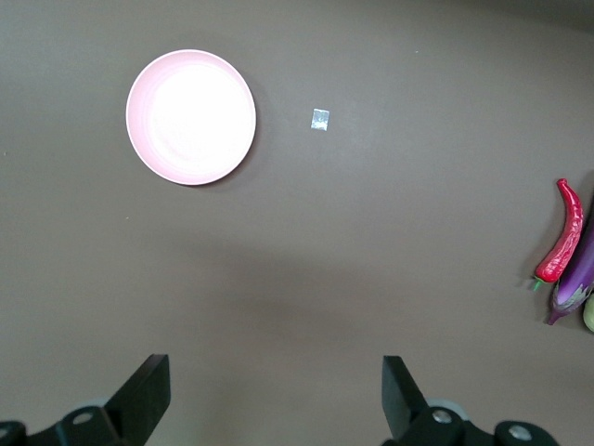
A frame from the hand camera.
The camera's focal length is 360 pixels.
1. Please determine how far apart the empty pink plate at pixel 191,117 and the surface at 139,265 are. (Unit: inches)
Approximately 10 in.
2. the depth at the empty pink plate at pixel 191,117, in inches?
Approximately 22 in.
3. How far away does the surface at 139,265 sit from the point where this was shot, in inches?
Approximately 23 in.
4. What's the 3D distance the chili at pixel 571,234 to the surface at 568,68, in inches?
Approximately 10 in.
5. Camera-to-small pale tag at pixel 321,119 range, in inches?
Approximately 22 in.
